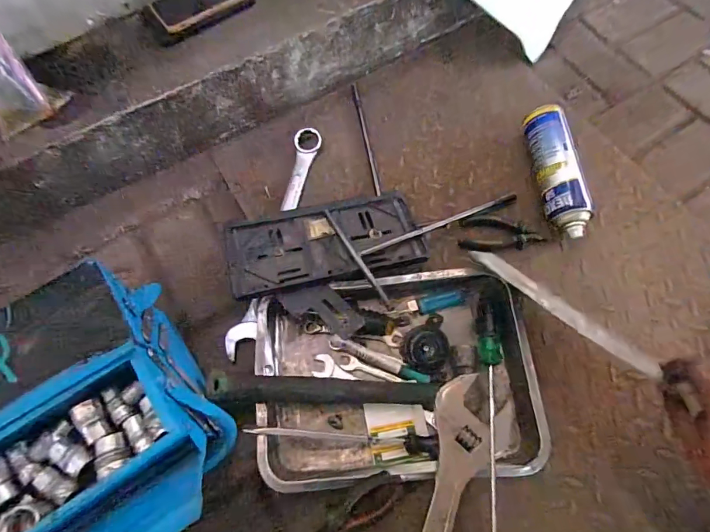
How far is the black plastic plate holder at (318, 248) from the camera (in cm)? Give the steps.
Opposite edges: (227, 262), (414, 224)
Actual span across the view ≈ 28.5 cm
Apparent span = √((414 - 227)² + (262 - 224)²) = 191 px
Focal length ≈ 400 px
Depth = focal length × actual span / apparent span = 400 × 28.5 / 191 = 59.7 cm
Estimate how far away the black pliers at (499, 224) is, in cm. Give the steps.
Opposite edges: (457, 239), (548, 239)
Actual span across the view ≈ 14.1 cm
Apparent span = 548 - 457 = 91 px
Depth = focal length × actual span / apparent span = 400 × 14.1 / 91 = 62.0 cm
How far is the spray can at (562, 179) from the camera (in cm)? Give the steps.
Opposite edges: (540, 106), (577, 238)
Actual span across the view ≈ 22.1 cm
Apparent span = √((577 - 540)² + (238 - 106)²) = 137 px
Depth = focal length × actual span / apparent span = 400 × 22.1 / 137 = 64.5 cm
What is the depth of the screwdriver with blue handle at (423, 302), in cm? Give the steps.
Opposite edges: (390, 313), (466, 295)
Actual span across the view ≈ 11.4 cm
Apparent span = √((466 - 390)² + (313 - 295)²) = 78 px
Depth = focal length × actual span / apparent span = 400 × 11.4 / 78 = 58.5 cm
